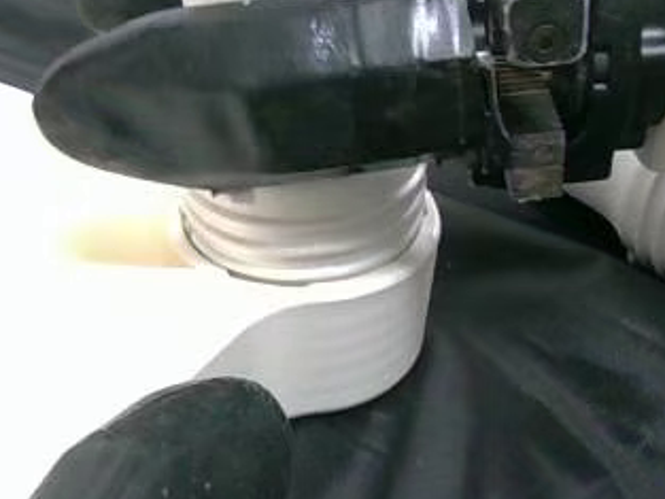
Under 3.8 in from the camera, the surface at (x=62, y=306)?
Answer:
no
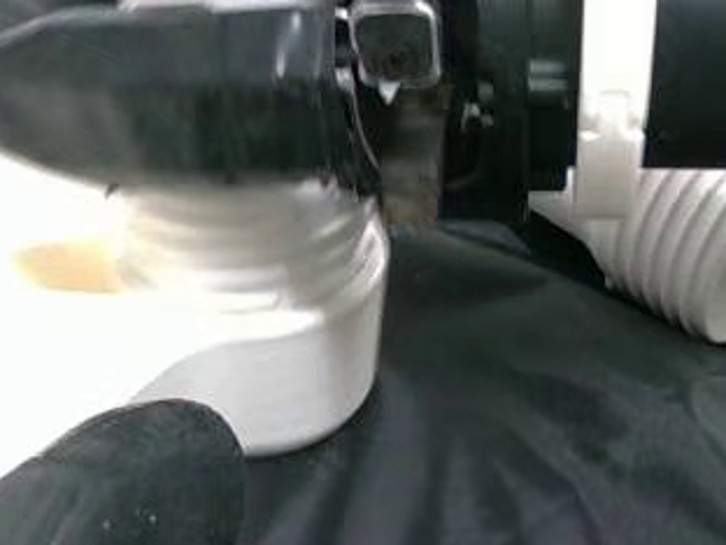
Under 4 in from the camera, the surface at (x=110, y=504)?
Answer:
yes
